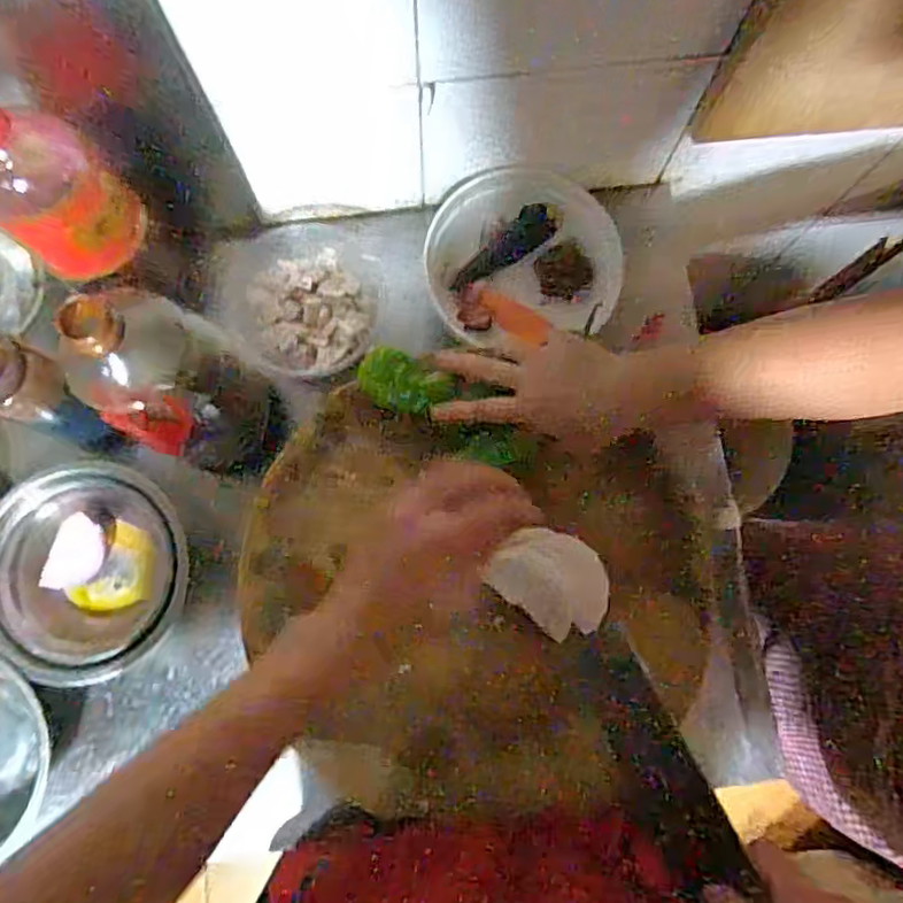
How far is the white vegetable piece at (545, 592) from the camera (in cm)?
55.4
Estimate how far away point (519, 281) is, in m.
0.652
